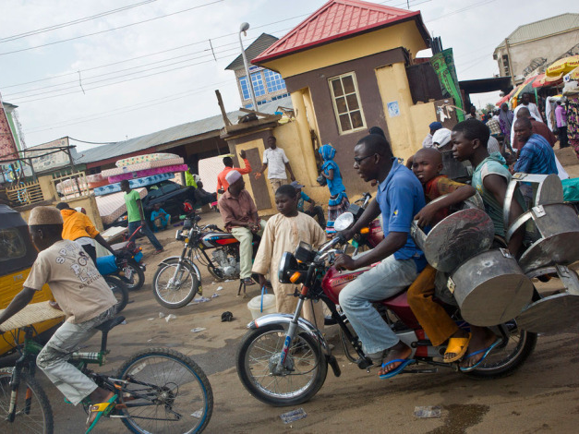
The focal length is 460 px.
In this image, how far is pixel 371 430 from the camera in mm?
3184

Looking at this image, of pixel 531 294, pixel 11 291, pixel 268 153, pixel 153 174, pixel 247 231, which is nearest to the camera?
pixel 531 294

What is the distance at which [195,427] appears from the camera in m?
3.49

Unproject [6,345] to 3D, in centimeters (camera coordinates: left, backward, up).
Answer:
(298, -495, -136)

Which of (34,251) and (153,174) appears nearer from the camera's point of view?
(34,251)

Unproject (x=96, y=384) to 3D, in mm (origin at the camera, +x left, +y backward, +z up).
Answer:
(1417, -3430, -1232)

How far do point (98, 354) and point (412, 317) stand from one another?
2.37 meters

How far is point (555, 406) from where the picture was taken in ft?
9.81

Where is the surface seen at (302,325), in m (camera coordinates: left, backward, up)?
(-0.10, -3.57, -0.84)

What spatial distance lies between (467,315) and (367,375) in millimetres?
1437

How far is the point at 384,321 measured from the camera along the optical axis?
10.9 feet

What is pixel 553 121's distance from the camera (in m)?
15.0

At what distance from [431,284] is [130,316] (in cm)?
593

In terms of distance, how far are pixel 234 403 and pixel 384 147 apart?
2.50 m

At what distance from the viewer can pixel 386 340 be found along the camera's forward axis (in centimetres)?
328

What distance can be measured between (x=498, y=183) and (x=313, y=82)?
10.2 meters

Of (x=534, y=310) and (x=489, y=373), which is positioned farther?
(x=489, y=373)

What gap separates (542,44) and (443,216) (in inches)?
2269

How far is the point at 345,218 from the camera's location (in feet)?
11.2

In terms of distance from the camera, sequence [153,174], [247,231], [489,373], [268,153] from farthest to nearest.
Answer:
1. [153,174]
2. [268,153]
3. [247,231]
4. [489,373]

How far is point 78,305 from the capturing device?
350 centimetres

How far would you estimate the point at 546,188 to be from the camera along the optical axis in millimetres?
2943

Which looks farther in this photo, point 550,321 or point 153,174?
point 153,174
